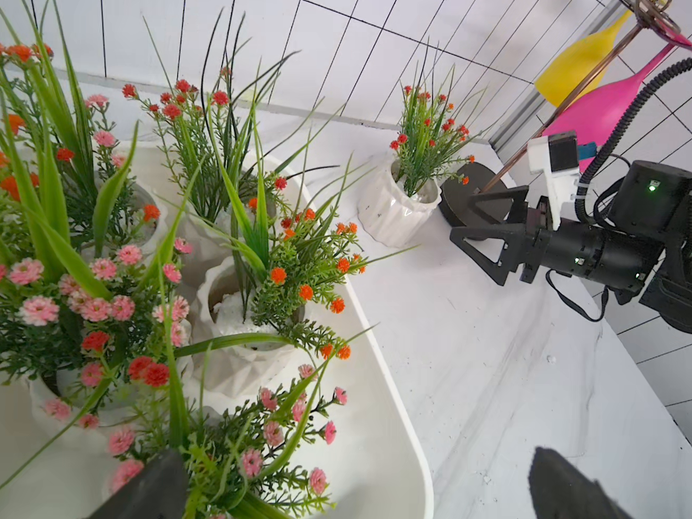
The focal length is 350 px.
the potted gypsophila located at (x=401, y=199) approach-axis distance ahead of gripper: 35.0 centimetres
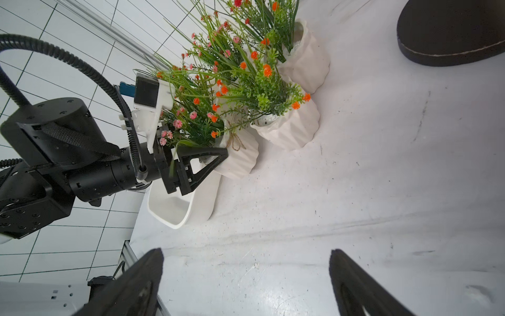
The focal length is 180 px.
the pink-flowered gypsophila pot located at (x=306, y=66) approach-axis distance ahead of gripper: 23.0 centimetres
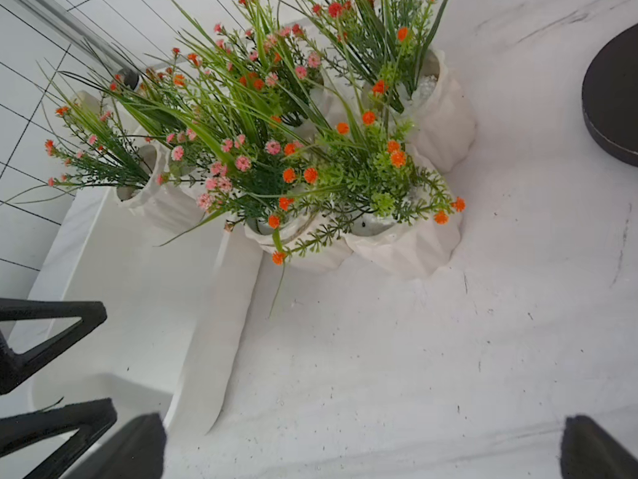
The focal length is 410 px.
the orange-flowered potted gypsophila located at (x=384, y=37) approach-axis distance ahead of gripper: 25.5 centimetres
